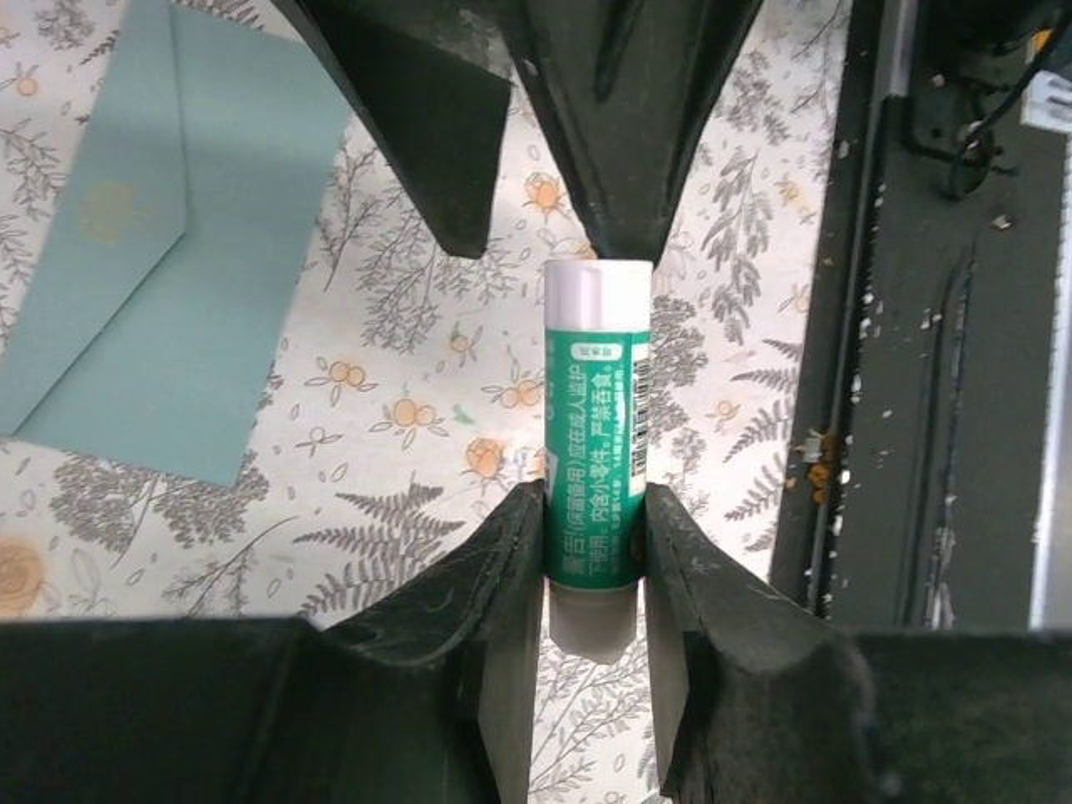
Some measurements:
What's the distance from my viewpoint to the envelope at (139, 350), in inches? Roughly 13 inches.
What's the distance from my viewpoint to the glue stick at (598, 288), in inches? Roughly 5 inches.
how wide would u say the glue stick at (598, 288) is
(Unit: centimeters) Somewhere near 2 centimeters.
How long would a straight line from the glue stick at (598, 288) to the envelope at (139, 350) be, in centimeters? They're about 30 centimeters apart.
